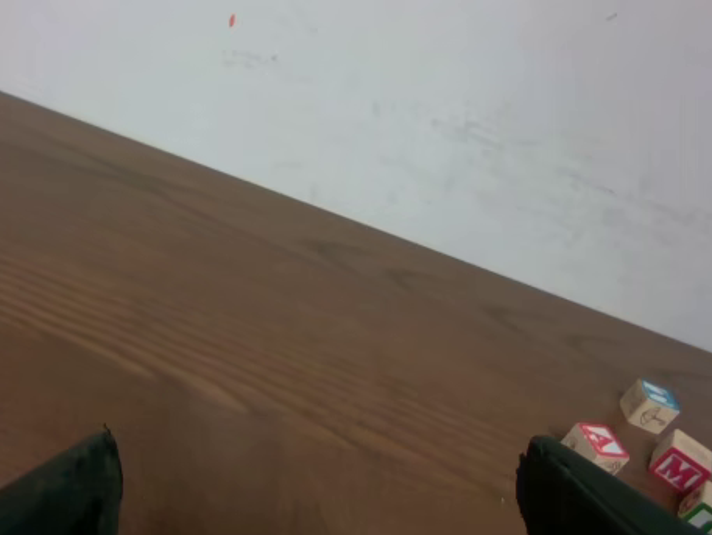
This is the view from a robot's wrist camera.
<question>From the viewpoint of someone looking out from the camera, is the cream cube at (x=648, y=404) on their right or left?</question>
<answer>right</answer>
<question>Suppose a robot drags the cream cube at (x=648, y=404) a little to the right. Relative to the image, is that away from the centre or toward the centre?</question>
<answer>away from the centre</answer>
